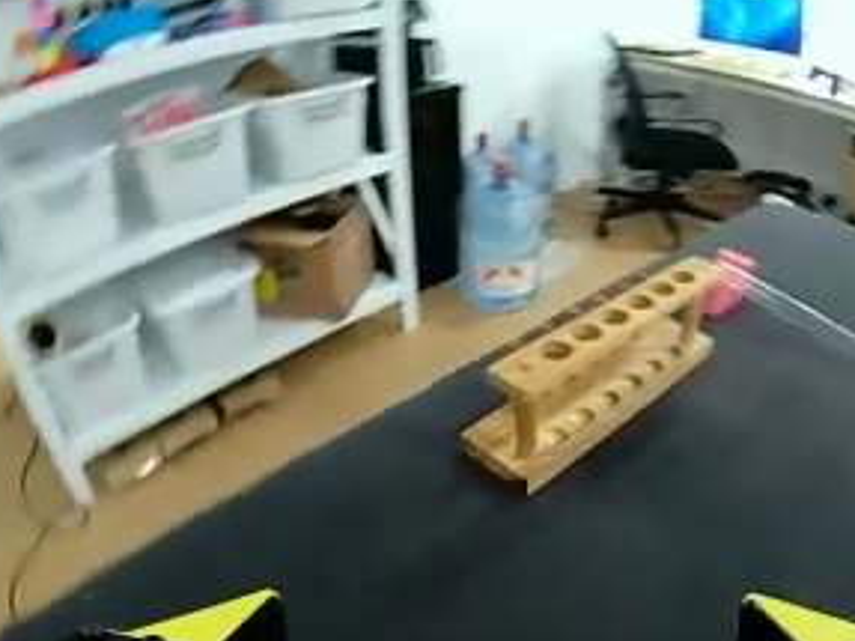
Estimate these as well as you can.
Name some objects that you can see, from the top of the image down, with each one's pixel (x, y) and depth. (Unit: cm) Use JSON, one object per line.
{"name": "white plastic bin", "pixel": [317, 129], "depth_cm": 143.6}
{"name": "black office chair", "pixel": [665, 153], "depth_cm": 225.0}
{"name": "blue water jug", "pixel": [531, 156], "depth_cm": 235.6}
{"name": "blue water jug", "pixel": [481, 162], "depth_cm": 209.3}
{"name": "white plastic bin", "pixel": [204, 165], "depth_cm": 127.0}
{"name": "blue water jug", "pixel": [501, 219], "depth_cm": 190.1}
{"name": "brown cardboard box", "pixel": [317, 257], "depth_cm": 161.5}
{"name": "white metal shelf", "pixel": [28, 299], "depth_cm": 106.7}
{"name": "white plastic bin", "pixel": [204, 308], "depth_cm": 143.4}
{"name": "white metal shelf", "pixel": [281, 338], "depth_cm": 164.8}
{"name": "white plastic bin", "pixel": [99, 377], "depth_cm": 129.9}
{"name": "wooden test tube rack", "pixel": [579, 380], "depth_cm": 46.9}

